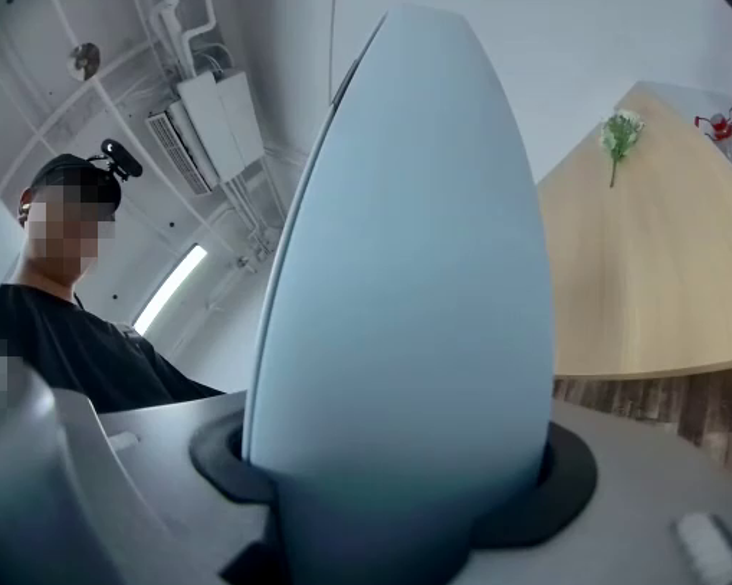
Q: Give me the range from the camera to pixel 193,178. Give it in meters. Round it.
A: 1.6
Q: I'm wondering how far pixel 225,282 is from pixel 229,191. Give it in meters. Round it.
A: 1.5
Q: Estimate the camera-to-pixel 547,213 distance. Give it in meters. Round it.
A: 0.8
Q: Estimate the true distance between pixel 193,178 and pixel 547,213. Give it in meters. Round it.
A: 2.7
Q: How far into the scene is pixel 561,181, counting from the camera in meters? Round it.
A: 0.7
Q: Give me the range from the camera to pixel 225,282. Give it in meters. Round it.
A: 3.2
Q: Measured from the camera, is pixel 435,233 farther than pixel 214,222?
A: no
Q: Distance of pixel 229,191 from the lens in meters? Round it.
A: 2.3
